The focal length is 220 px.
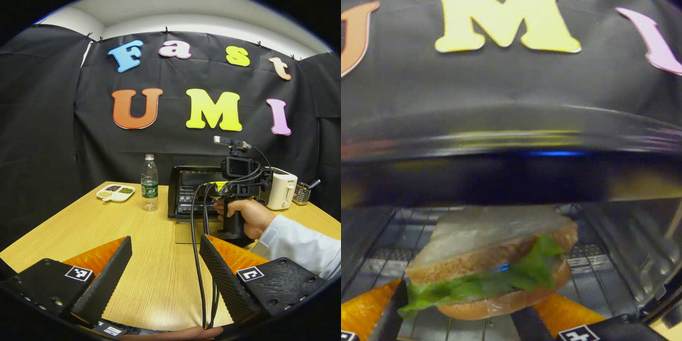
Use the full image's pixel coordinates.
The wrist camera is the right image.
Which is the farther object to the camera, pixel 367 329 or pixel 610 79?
pixel 610 79

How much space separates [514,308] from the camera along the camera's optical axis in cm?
9.0

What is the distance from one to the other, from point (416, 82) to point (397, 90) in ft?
0.177

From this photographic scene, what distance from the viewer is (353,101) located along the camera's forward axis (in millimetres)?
430

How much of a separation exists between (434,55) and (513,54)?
0.184 metres

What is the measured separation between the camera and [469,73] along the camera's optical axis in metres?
0.456

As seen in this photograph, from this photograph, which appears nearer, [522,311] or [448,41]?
[522,311]

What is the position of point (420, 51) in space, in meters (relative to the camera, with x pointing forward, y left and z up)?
(0.420, 0.187, 0.337)

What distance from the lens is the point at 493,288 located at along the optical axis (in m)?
0.091

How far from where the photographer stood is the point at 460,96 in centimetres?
47.2

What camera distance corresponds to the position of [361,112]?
1.456 ft

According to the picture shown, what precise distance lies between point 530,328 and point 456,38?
57.9 cm

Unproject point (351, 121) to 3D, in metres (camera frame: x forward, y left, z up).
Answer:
(0.446, 0.402, 0.165)

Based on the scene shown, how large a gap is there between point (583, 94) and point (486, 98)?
0.790 feet

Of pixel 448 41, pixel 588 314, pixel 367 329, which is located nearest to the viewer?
pixel 367 329

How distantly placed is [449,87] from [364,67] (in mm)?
243

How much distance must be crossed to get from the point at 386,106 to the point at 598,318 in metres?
0.575

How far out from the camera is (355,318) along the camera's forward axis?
61 mm

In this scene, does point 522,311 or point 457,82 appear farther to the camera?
point 457,82

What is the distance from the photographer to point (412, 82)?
44.4 cm

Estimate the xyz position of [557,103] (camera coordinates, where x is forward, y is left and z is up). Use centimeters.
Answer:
(49.8, -12.1, 18.2)

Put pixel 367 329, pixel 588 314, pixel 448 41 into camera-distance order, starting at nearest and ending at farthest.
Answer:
pixel 367 329, pixel 588 314, pixel 448 41

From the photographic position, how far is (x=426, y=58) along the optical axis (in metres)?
0.429
